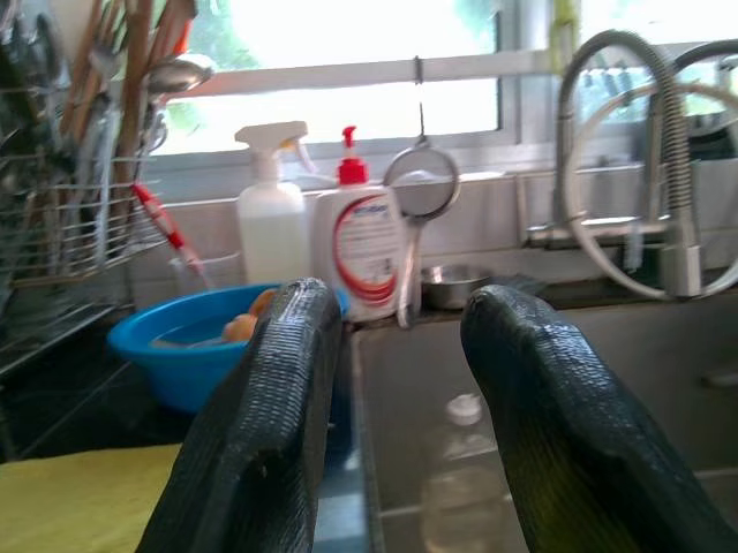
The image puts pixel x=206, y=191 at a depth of 56.2 cm.
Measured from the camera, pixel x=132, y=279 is 51.0 cm away.
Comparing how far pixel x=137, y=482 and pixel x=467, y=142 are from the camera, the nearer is pixel x=137, y=482.
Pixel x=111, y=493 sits 22.1 cm from the camera.
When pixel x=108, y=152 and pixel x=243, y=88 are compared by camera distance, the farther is pixel x=243, y=88.
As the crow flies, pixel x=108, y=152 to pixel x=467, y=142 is 39.8 cm.
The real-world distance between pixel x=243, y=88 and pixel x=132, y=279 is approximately 23.8 cm.
